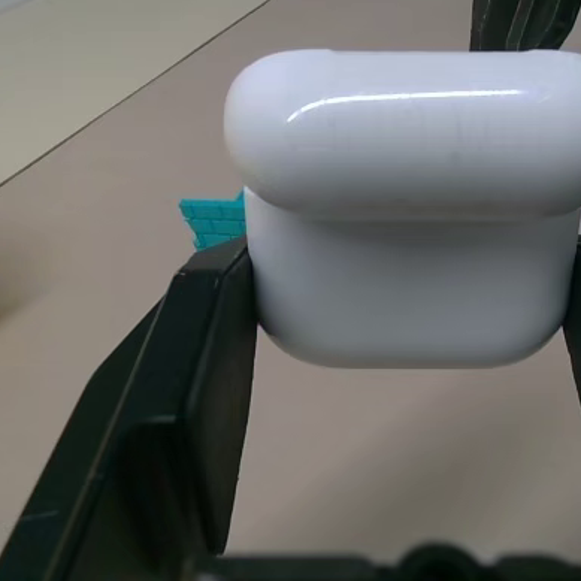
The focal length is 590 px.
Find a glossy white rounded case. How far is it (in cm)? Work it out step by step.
Position in the image: (429, 215)
Edges: (245, 209), (580, 209)
Span in pixels = 580 - 245 = 335 px
Real span ≈ 4.5 cm
Distance = focal length · real span / span in pixels = 590 · 4.5 / 335 = 7.9 cm
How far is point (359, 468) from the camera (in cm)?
17.1
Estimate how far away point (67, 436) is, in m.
0.061
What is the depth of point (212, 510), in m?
0.067
